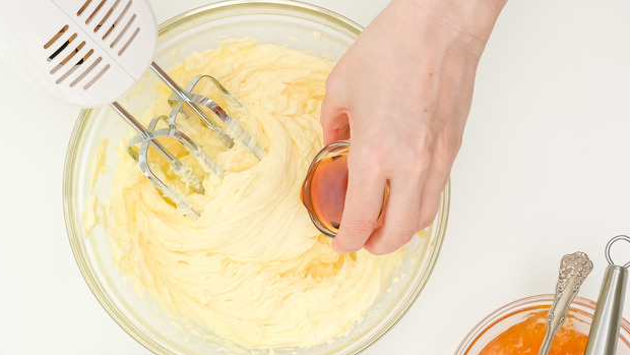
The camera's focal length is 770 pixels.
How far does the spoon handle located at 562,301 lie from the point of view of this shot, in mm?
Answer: Close to 478 mm.
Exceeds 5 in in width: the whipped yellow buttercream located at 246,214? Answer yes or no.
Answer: yes
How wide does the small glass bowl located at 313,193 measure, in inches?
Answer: The small glass bowl located at 313,193: about 2.3 in.
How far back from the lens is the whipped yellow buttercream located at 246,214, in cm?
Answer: The whipped yellow buttercream located at 246,214 sits about 48.3 cm away.
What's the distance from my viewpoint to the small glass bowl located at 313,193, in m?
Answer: I'd say 0.487 m.
